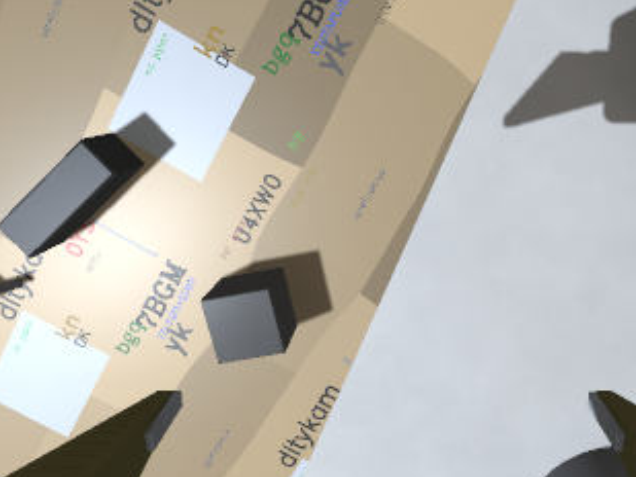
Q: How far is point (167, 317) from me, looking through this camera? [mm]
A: Around 340 millimeters.
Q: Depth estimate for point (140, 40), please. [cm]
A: Around 30.1 centimeters.
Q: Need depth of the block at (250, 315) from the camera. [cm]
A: Around 29.5 centimeters.
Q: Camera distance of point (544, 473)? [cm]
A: Around 33.3 centimeters.
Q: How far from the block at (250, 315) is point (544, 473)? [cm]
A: Around 19.4 centimeters.
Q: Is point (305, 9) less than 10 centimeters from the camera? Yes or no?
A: No.
